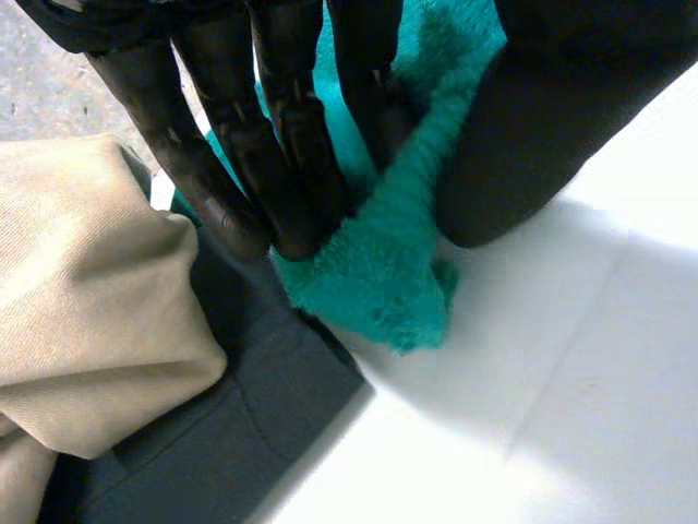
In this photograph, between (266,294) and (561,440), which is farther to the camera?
(266,294)

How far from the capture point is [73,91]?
0.47m

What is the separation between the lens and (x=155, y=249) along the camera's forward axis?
0.14m

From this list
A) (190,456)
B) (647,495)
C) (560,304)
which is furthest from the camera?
(190,456)

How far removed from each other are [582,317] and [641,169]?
0.05m

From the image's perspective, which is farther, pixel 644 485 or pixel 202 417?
pixel 202 417

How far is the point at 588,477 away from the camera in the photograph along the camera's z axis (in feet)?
0.33

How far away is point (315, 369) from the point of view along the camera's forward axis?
14.8 centimetres

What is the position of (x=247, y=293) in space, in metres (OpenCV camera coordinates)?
(-0.043, 0.012, 0.181)

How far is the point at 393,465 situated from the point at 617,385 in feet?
0.21

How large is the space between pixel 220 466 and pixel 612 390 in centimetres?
12.2

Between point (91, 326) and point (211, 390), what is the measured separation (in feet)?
0.16

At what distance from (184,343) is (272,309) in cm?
3.6

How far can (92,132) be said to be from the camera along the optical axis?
493 mm

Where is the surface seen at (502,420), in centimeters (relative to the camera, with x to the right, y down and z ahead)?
(4.1, 4.2, 11.5)

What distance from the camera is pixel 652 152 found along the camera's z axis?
0.408 feet

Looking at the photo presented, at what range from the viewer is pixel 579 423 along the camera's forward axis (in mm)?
106

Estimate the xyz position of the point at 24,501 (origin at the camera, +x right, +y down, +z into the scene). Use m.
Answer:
(-0.106, 0.077, 0.139)

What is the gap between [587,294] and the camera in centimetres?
11.7

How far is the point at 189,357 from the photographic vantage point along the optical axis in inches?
5.90

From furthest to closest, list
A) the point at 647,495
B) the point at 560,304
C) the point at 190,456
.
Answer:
the point at 190,456 → the point at 560,304 → the point at 647,495

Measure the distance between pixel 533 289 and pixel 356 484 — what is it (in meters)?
0.08

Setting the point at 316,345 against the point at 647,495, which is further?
the point at 316,345
